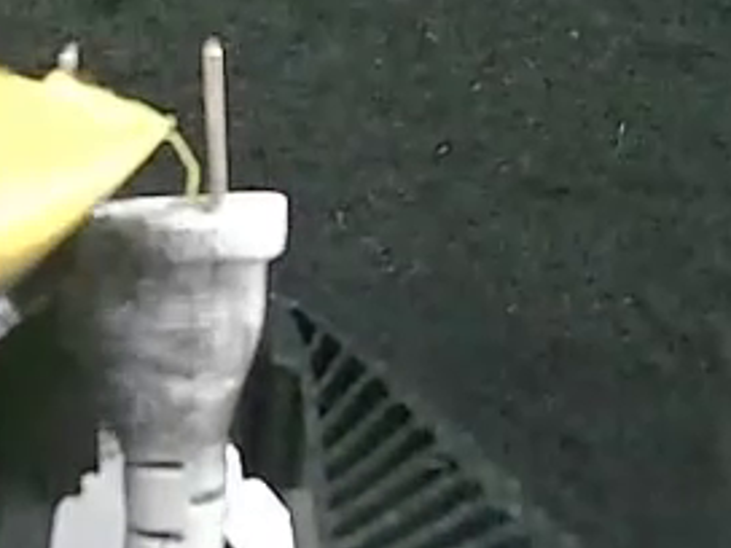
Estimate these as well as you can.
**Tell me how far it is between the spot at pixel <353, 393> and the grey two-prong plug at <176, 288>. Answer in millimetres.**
About 19 millimetres.

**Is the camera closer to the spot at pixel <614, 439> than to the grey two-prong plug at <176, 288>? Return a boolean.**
False

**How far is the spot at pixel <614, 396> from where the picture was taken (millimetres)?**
About 187 millimetres.

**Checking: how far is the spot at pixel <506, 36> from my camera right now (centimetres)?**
About 19.5 centimetres.

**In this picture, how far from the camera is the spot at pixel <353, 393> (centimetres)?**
About 11.2 centimetres.

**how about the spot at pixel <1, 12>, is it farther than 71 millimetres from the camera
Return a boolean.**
True

